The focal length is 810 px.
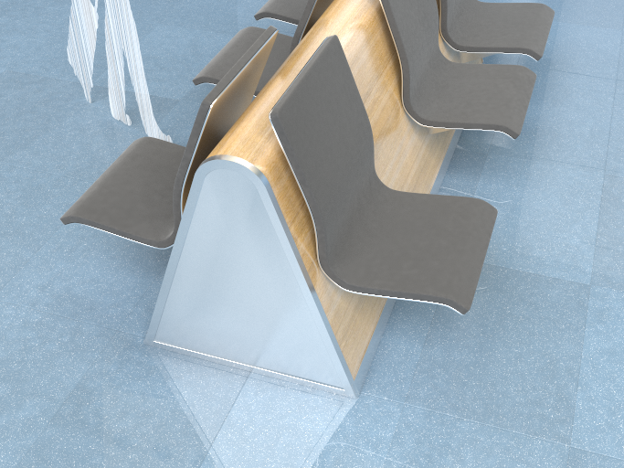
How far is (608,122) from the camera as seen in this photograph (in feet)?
12.3

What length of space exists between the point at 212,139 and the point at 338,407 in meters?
0.88

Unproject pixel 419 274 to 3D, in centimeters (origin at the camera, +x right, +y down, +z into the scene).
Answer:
(31, 12, 230)

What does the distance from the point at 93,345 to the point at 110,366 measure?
0.39ft

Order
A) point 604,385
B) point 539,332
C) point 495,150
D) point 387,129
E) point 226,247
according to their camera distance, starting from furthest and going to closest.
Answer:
point 495,150
point 387,129
point 539,332
point 604,385
point 226,247

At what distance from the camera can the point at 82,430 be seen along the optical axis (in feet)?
7.79

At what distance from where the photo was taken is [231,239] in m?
2.24

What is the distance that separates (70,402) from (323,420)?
0.78 metres

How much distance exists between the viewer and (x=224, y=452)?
2.31 m

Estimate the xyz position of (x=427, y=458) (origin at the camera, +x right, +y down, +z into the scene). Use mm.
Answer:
(329, 641, 2287)

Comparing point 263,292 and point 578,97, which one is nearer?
point 263,292

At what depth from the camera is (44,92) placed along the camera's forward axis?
3.99 m

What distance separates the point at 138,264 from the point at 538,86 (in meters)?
2.20

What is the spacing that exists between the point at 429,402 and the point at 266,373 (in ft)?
1.69

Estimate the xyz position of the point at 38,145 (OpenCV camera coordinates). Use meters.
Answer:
(-1.21, -0.39, 3.61)

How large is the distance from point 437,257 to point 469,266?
10 cm

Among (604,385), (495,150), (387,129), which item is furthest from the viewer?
(495,150)

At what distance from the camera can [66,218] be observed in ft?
8.33

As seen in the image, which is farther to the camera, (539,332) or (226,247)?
(539,332)

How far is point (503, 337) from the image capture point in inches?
105

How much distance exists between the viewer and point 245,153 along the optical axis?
6.88ft

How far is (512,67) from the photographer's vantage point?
3285 mm

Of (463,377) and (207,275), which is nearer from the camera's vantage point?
(207,275)
